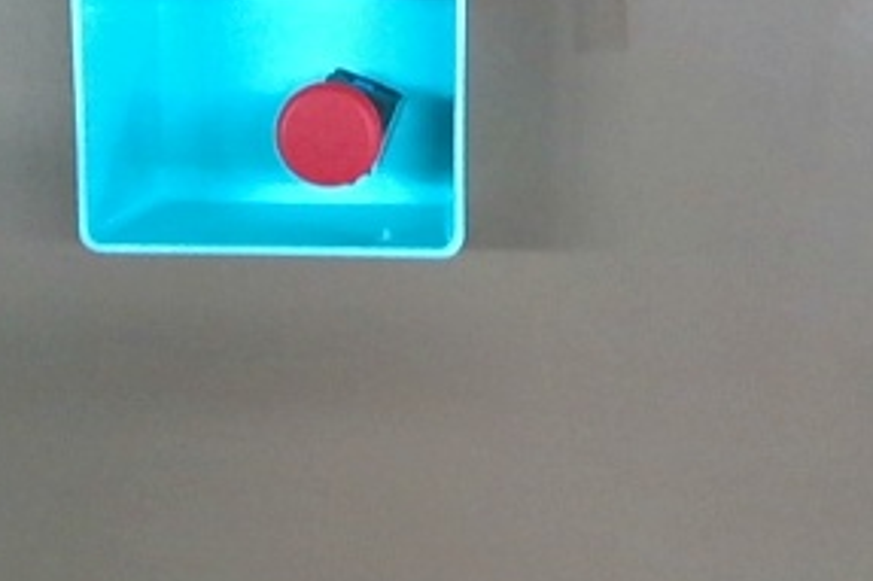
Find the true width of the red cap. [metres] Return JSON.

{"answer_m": 0.037}

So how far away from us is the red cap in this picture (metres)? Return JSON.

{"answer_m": 0.423}

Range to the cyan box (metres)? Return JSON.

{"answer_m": 0.497}

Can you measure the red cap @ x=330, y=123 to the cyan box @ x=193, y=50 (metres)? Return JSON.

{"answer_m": 0.109}

